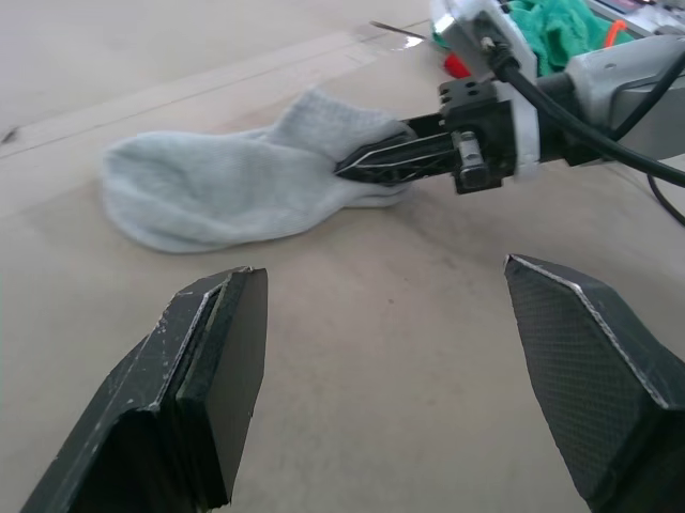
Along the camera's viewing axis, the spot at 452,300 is 24 centimeters out.
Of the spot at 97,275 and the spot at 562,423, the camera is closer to the spot at 562,423.
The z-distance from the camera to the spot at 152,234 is 22 centimeters.
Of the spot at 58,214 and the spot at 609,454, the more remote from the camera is the spot at 58,214.
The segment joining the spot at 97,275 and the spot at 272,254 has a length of 9 centimeters.
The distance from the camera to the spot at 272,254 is 23 centimeters.
